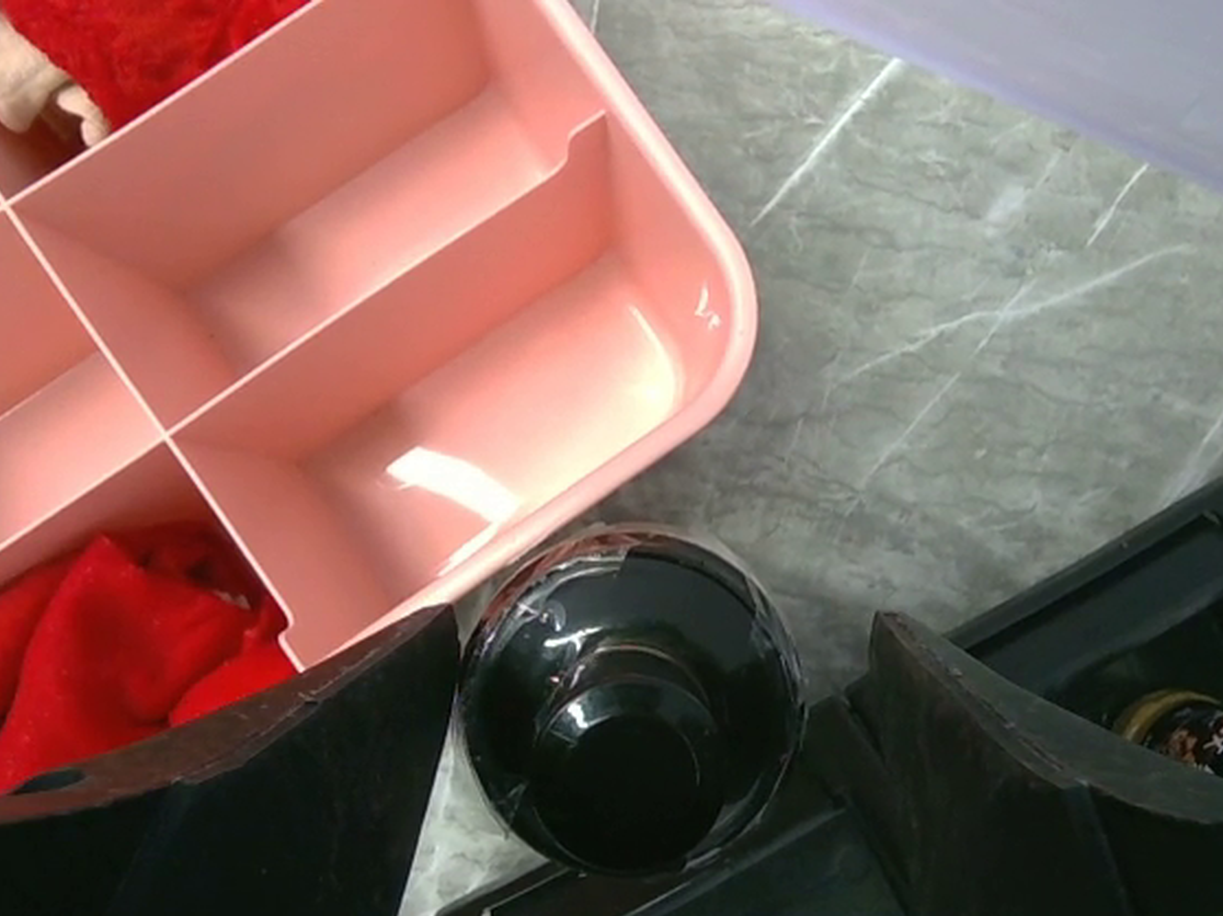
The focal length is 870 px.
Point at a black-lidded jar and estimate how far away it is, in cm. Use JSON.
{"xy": [632, 702], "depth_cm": 10.6}
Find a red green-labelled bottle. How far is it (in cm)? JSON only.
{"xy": [1182, 724], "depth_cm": 22.5}
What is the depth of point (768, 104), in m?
0.25
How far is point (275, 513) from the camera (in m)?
0.20
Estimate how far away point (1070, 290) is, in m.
0.26
